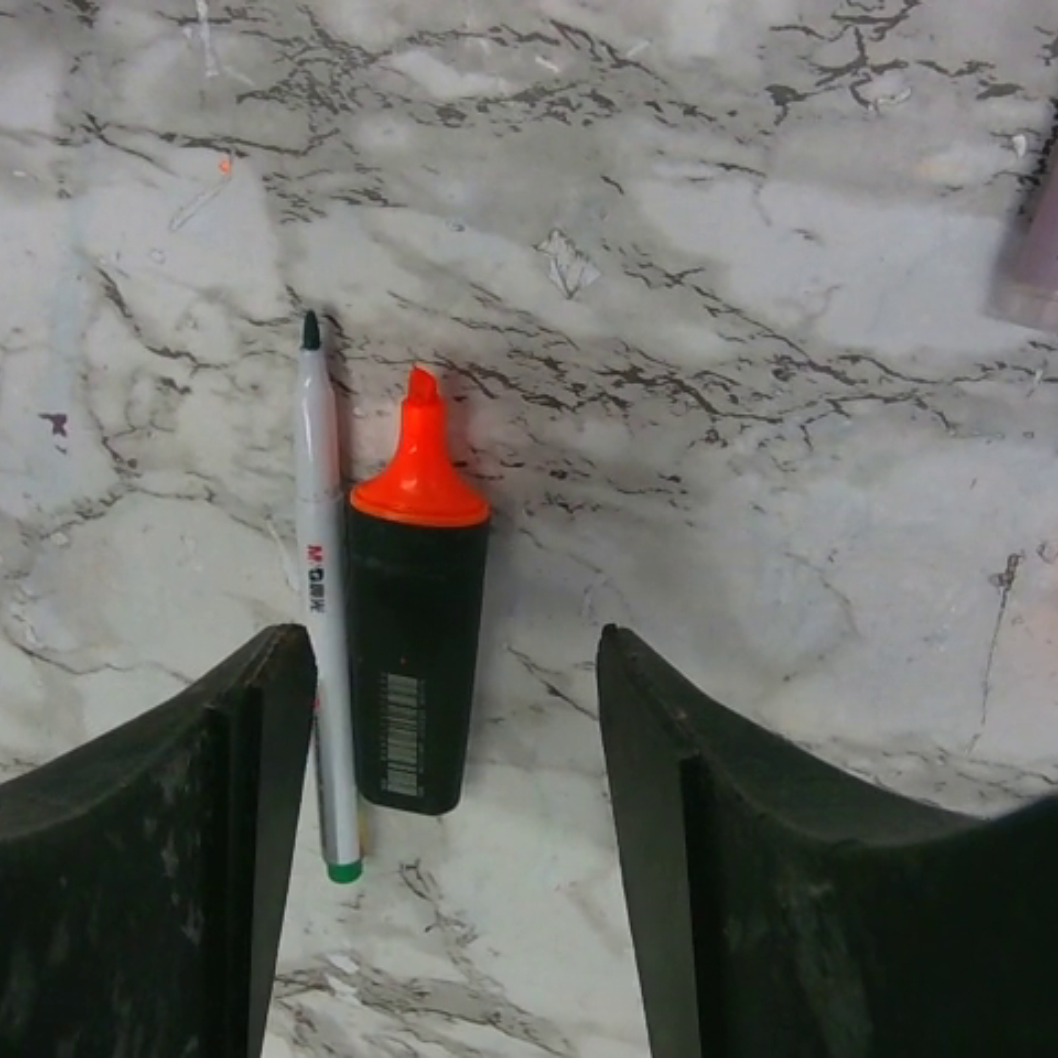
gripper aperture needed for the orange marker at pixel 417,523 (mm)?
27 mm
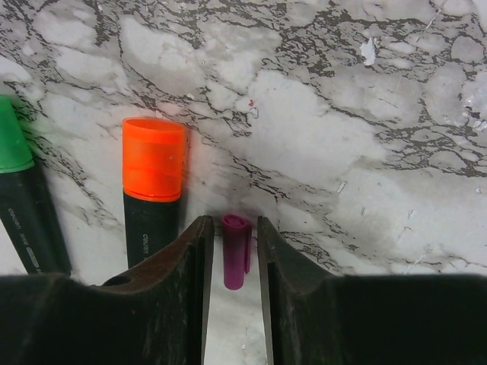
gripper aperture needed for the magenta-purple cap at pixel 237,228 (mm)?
14 mm
